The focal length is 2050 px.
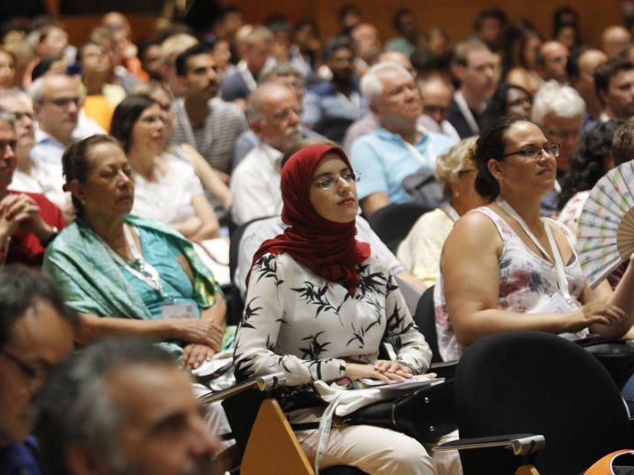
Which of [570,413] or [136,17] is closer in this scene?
[570,413]

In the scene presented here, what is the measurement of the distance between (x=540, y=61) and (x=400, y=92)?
6.24m

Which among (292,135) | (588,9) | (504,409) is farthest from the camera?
(588,9)

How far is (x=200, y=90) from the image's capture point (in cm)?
1256

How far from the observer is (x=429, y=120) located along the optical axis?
42.3ft

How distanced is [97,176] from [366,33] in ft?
43.5

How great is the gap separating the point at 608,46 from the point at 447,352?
1149 cm

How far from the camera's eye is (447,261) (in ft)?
20.4

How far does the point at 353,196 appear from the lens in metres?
6.05

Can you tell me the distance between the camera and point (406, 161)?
413 inches

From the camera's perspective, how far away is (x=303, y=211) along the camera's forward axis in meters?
6.05

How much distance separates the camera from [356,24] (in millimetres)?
22198

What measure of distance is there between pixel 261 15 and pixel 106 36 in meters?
8.69

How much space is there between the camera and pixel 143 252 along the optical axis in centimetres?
726

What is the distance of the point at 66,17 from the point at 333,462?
1857 cm

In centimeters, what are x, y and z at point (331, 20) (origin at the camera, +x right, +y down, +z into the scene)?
(17, -259, 2443)

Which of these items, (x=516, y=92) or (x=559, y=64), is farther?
(x=559, y=64)

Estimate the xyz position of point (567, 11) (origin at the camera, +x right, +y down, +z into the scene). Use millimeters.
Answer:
(2740, -2476, 22424)

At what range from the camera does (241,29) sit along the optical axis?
19.7 meters

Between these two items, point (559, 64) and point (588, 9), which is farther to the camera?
point (588, 9)

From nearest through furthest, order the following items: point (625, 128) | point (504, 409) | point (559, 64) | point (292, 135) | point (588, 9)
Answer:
point (504, 409) < point (625, 128) < point (292, 135) < point (559, 64) < point (588, 9)

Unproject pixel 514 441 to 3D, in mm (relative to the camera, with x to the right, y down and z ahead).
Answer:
(437, 451, 4530)

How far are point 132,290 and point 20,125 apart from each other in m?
2.61
